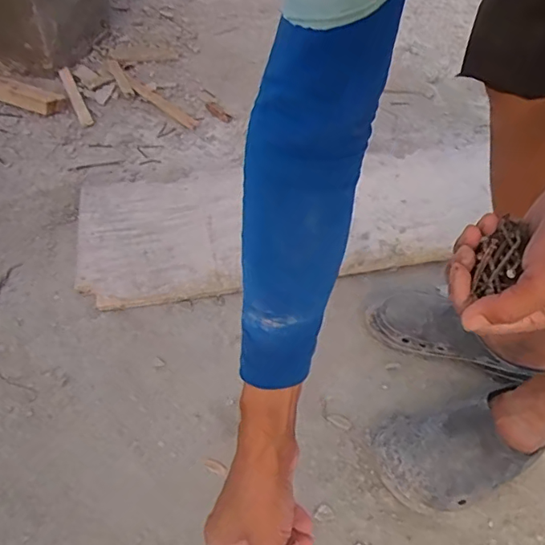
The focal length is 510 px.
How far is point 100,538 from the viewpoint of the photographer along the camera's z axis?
0.59m

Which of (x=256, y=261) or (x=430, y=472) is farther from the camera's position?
(x=430, y=472)

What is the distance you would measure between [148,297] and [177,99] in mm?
624

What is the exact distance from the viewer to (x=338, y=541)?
23.13 inches

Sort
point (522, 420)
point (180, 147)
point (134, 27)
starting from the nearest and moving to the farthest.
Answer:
1. point (522, 420)
2. point (180, 147)
3. point (134, 27)

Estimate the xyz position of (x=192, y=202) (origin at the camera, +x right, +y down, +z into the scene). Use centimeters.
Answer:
(-14.7, -12.9, 93.0)

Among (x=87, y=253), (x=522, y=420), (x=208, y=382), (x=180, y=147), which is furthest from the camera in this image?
(x=180, y=147)

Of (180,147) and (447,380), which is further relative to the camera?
(180,147)

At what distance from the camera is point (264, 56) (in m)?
1.38

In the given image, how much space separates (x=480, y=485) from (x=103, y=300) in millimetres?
574

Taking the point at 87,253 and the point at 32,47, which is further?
the point at 32,47

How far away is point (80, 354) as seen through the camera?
2.399 ft

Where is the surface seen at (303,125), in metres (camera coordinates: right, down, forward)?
(0.019, -0.090, 0.307)

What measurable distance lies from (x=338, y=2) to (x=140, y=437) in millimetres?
573

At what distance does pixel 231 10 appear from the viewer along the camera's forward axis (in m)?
1.54

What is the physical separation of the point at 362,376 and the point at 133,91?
873 mm

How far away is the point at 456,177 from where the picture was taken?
3.240ft

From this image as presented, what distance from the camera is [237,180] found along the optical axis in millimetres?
972

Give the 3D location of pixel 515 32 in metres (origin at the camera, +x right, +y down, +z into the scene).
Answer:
(0.223, -0.220, 0.453)

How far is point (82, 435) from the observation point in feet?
2.17

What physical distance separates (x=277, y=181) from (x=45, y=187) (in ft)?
2.57

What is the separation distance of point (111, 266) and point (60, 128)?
0.46m

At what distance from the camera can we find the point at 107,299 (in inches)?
30.90
